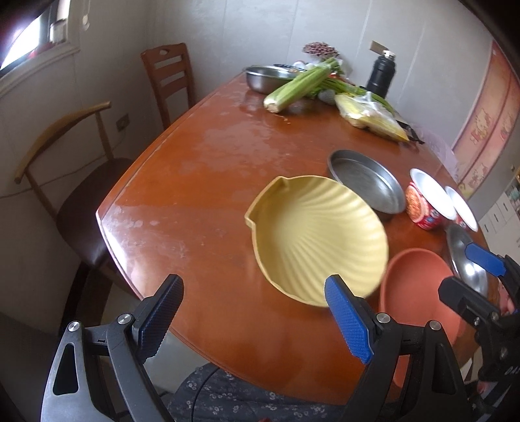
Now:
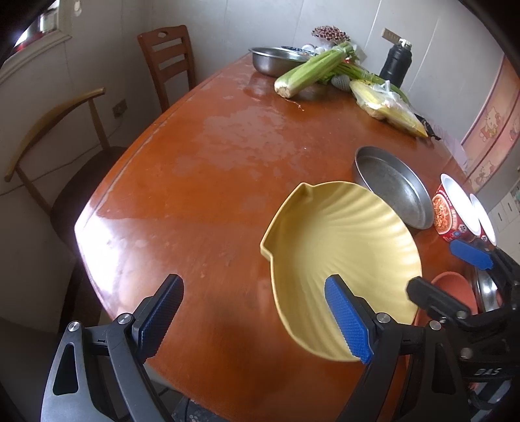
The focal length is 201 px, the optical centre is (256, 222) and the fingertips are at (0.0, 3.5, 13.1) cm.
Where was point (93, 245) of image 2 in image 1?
[114, 226]
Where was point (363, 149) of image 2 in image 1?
[338, 152]
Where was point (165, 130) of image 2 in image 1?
[171, 140]
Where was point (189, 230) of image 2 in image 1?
[191, 213]
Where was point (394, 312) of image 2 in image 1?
[362, 277]
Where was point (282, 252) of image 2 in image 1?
[264, 228]
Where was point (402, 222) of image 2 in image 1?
[370, 207]
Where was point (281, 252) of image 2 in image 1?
[263, 226]
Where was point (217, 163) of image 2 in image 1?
[214, 166]
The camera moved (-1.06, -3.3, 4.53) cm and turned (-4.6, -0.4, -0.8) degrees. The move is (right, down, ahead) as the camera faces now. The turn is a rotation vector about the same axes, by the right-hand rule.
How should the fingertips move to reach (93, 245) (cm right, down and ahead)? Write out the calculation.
Same point in image 1: (114, 226)
Lens distortion: too large to triangulate
Depth by eye ≈ 13.4 cm
Right of the camera ≈ -14.4 cm
Down from the camera ≈ 2.1 cm
Offset = (right, down, depth) − fingertips = (-14.4, 2.1, 13.4) − (0.0, 3.5, 13.1) = (-14.4, -1.4, 0.3) cm
Would the fingertips close on that exact spot? no
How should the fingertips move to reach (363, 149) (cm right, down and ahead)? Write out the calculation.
Same point in image 1: (338, 152)
Lens distortion: too large to triangulate
Depth by eye ≈ 22.8 cm
Right of the camera ≈ 14.3 cm
Down from the camera ≈ -9.8 cm
Offset = (right, down, depth) − fingertips = (14.3, -9.8, 22.8) − (0.0, 3.5, 13.1) = (14.3, -13.3, 9.7) cm
Would the fingertips close on that exact spot? no
